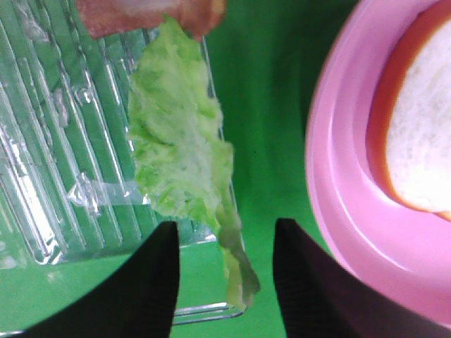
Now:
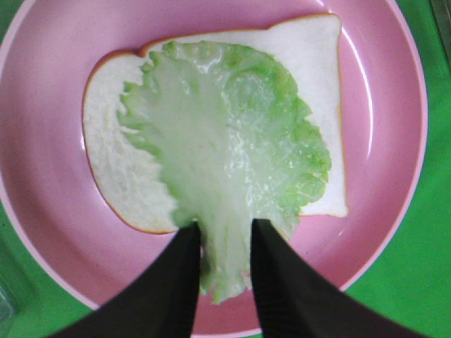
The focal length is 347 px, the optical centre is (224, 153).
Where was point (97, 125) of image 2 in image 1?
[422, 82]
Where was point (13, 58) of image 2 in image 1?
out of view
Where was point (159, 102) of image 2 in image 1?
out of view
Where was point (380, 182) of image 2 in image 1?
out of view
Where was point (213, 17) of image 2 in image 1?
out of view
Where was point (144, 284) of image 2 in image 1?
on the gripper
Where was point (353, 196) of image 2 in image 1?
out of view
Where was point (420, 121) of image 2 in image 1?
out of view
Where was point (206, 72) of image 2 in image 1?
out of view
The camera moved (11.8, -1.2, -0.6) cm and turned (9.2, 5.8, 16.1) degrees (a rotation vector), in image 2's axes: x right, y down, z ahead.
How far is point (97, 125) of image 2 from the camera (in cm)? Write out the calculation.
In image 1: (422, 82)
Lens distortion: small
Corrected for the turn = (422, 82) rotated by (-9.2, -5.8, -16.1) degrees = (356, 97)
Shift in x = 356 − 97 = 259 px
Pixels from centre = 356 − 224 = 132 px
Depth = (focal length × move right − pixels from centre × move ahead) ÷ shift = (347 × 11.8 − 132 × (-0.6)) ÷ 259 = (4094.6 − (-79.2)) ÷ 259 = 4173.8 ÷ 259 = 16.1 cm
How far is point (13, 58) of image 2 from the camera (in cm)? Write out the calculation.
In image 1: out of view, so can't triangulate
Depth ≈ 14.8 cm
